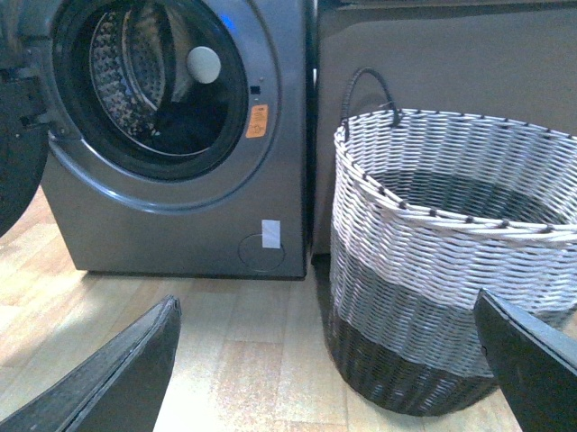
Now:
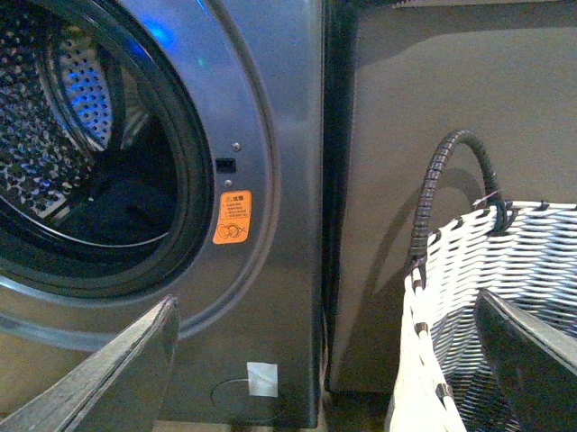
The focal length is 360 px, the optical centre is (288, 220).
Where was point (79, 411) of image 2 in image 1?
on the gripper
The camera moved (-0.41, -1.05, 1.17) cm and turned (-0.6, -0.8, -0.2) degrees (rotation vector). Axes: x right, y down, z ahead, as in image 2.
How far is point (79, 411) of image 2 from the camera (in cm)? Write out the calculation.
Same point in image 1: it moves with the camera, so can't triangulate
Depth by eye ≈ 6.1 cm
